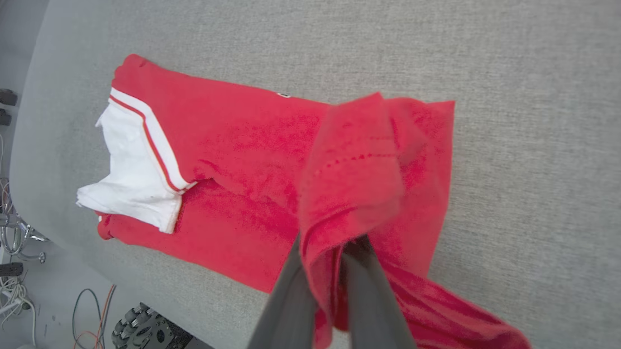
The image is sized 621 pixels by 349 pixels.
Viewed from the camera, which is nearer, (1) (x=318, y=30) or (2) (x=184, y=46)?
(1) (x=318, y=30)

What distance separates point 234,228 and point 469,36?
20.4 centimetres

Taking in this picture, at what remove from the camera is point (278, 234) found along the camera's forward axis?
0.646ft

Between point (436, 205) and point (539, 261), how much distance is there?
0.06 m

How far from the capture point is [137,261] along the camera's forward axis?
0.29 m

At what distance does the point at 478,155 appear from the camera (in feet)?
0.49

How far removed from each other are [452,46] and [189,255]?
24.9cm

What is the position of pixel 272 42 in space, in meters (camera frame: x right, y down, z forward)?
(-0.030, -0.103, 0.218)

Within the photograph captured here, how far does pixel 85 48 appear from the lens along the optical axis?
0.36 m

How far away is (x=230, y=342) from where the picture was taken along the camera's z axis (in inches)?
9.10

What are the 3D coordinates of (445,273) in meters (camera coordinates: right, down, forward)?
(0.077, 0.057, 0.152)

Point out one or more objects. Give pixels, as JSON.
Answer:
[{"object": "red cloth", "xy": [350, 177]}]

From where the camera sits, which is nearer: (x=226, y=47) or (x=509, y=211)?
(x=509, y=211)

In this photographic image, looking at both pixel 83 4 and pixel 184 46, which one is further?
pixel 83 4

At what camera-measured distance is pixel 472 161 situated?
0.489 feet

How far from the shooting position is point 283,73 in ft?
0.69

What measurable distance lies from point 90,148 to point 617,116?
466mm

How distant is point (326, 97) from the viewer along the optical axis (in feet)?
0.63
